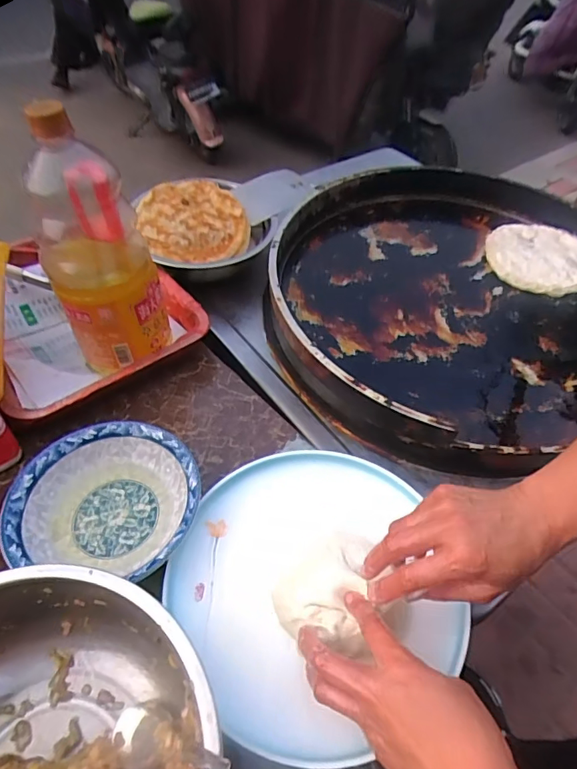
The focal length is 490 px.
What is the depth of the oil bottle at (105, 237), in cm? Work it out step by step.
Edge pixels: (35, 100), (138, 363)
Actual size ~ 30.8 cm
Size in pixels = sqrt((138 - 35)**2 + (363 - 100)**2) = 282 px
Distance from the camera = focal length * actual size / size in pixels = 490 * 30.8 / 282 = 53.5 cm
